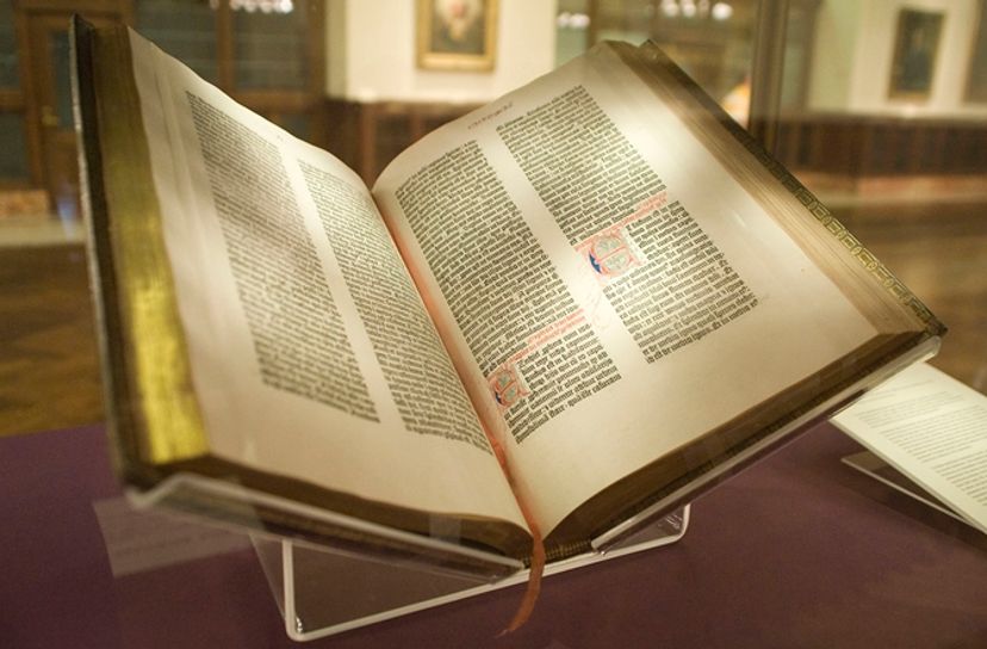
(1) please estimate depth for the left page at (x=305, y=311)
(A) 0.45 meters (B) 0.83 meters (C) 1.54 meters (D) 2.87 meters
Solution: B
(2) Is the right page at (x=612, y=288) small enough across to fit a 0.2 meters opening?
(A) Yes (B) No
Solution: B
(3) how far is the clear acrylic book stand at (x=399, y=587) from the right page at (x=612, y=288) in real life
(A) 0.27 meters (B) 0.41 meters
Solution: A
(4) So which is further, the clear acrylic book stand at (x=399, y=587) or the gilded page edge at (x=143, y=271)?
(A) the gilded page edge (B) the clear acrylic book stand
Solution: B
